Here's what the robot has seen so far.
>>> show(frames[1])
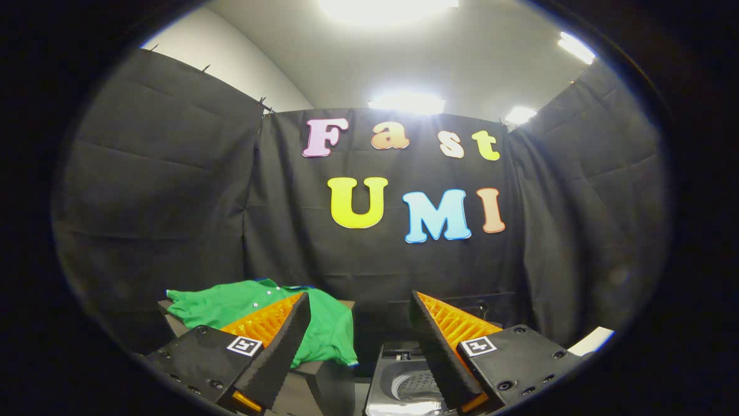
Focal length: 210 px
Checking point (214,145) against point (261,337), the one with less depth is point (261,337).
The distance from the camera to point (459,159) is 115.9cm.
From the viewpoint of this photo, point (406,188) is 111.0cm away.
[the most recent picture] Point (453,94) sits 226.3cm from the camera.
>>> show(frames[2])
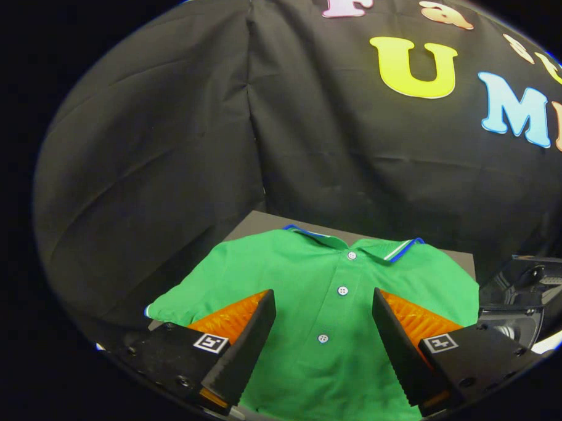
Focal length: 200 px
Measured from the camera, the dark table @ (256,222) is 38.3cm away.
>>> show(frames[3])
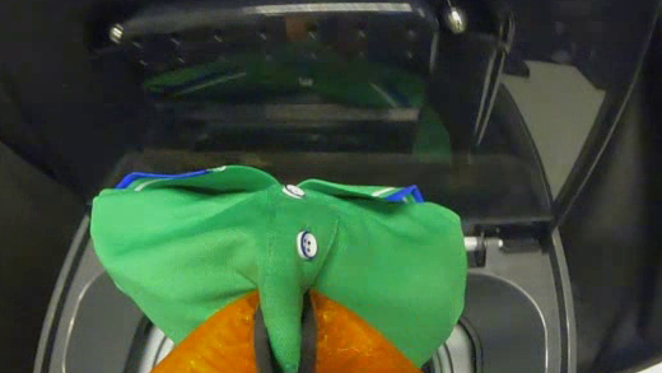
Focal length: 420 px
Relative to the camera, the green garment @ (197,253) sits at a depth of 14.6cm.
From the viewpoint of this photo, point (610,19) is 14.9cm away.
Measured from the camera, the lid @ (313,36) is 15.8cm away.
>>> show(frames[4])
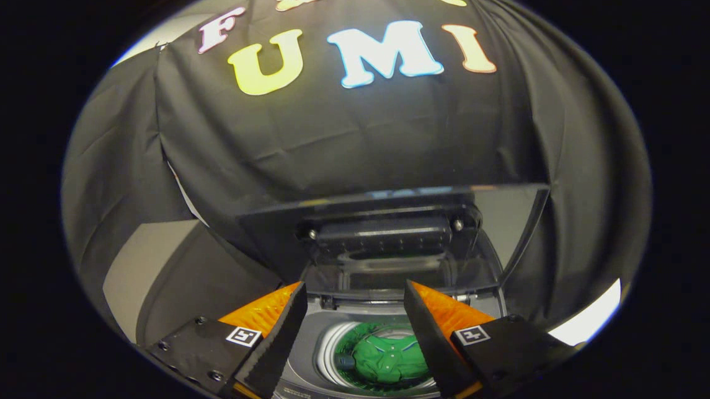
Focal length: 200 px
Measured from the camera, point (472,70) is 51.3cm away.
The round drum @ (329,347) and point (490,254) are 36.1cm apart.
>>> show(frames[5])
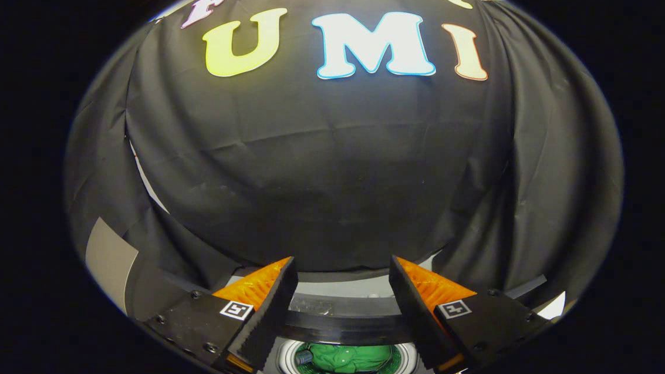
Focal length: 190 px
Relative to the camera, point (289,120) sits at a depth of 56.2cm.
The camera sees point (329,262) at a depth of 92.3cm.
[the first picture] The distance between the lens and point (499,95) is 203.3cm.
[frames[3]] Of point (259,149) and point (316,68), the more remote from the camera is point (259,149).
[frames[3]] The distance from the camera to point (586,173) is 24.3cm.
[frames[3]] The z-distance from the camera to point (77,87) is 20.2cm.
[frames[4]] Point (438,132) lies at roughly 65.9cm from the camera.
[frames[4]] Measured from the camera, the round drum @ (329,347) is 30.2cm away.
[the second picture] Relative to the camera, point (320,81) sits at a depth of 56.8cm.
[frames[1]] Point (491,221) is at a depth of 104.9cm.
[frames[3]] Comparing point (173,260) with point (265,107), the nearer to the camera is point (173,260).
